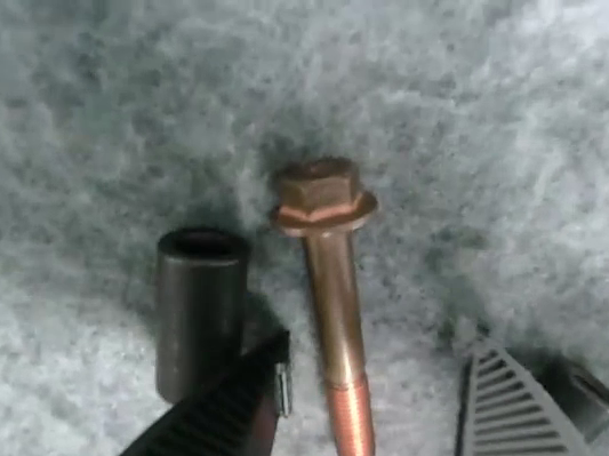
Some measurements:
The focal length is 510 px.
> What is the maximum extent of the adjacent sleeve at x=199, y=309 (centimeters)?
It's 3.3 centimeters long.
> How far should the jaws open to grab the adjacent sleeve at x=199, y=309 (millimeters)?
17 millimeters or so.
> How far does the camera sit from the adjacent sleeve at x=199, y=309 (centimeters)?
The depth is 9.9 centimeters.
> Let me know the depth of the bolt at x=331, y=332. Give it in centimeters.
It's 11.0 centimeters away.
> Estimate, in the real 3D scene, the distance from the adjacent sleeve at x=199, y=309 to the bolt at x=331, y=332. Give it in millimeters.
My estimate is 29 millimeters.
